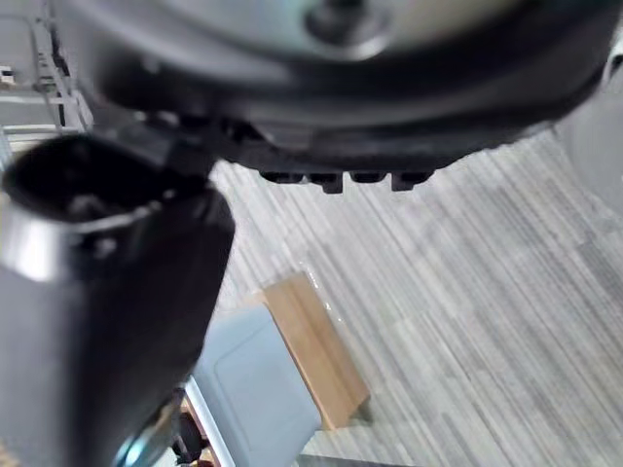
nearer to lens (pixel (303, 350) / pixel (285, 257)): Pixel (303, 350)
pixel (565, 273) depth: 67.8 centimeters
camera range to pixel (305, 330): 104.2 centimeters
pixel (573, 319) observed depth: 68.2 centimeters
